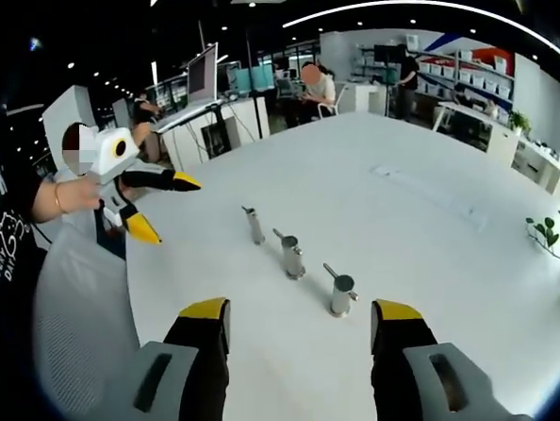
Q1. Give the depth of the surface at (248, 184) relative to the camera. Use cm.
A1. 46.9 cm.

Q2. distance camera the surface at (283, 99)
Use cm.
A2. 384.8 cm.

Q3. The surface at (406, 287): more than 16 cm from the lens or not?
A3. Yep.

Q4. Say the depth of the surface at (156, 255). Use cm.
A4. 32.2 cm.

